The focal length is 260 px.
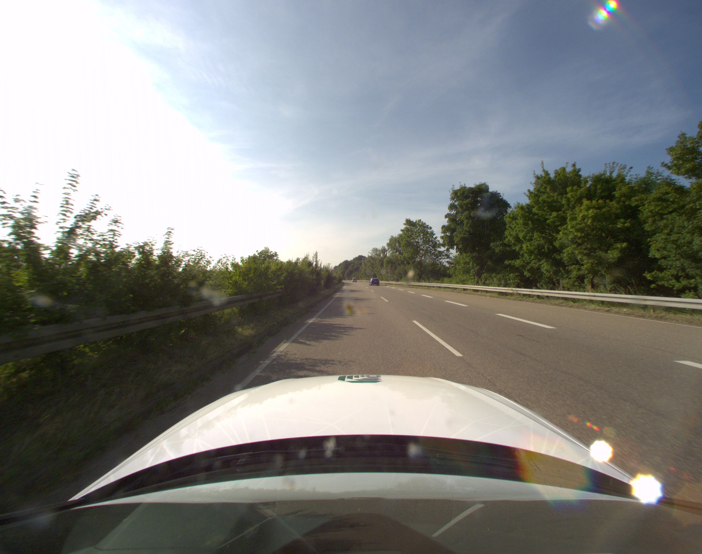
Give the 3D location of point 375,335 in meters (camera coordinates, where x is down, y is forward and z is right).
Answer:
(1.57, 6.99, 0.53)

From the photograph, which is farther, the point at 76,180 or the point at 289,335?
the point at 289,335

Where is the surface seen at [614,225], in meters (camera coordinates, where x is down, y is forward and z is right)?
(-2.44, 12.93, 12.71)

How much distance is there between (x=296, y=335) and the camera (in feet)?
23.8

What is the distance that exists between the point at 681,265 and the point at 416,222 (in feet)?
105

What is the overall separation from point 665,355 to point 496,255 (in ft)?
64.1

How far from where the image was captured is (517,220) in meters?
18.9

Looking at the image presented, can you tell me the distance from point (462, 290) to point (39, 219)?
2669cm

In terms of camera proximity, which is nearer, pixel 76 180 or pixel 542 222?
pixel 76 180

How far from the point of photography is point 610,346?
5654 mm

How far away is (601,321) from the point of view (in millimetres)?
8623

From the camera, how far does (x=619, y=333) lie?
6.88 meters

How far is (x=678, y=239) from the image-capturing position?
33.3 ft

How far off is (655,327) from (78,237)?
12986 mm

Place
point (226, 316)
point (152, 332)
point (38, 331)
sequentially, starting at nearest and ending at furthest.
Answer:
point (38, 331) → point (152, 332) → point (226, 316)

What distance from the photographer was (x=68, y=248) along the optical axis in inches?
131

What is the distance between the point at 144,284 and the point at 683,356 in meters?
9.51

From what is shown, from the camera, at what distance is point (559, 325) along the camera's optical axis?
804cm

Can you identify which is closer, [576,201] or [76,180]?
[76,180]

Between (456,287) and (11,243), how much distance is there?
91.5ft

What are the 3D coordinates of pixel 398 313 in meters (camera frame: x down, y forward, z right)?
(1.58, 11.03, 1.78)

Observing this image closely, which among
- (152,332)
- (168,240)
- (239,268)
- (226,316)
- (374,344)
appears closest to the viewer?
(152,332)

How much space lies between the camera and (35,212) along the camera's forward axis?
10.6ft
